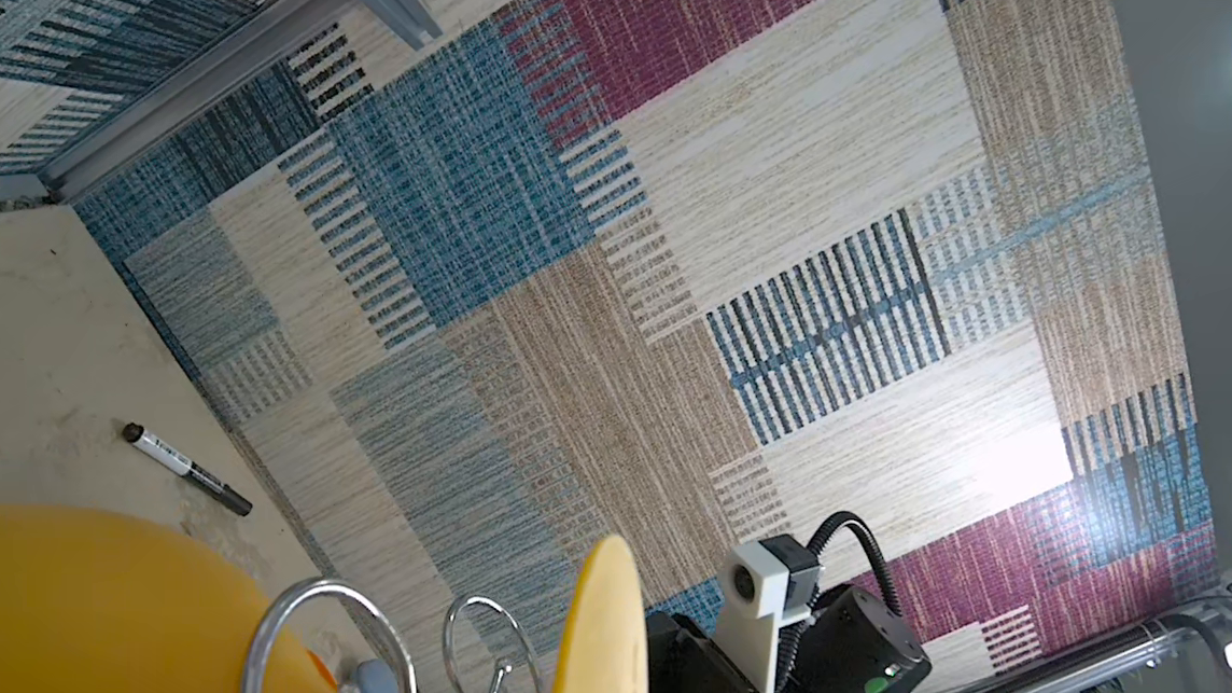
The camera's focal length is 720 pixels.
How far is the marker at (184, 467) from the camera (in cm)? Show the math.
Real span ~ 13.9 cm
Edges: (124, 426), (249, 511)
Span in the image = sqrt((249 - 124)**2 + (511 - 426)**2) = 151 px
Depth = focal length * real span / span in the image = 720 * 13.9 / 151 = 66.3 cm
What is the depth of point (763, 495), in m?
0.83
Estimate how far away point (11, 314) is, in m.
0.57
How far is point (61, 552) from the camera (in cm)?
13.8
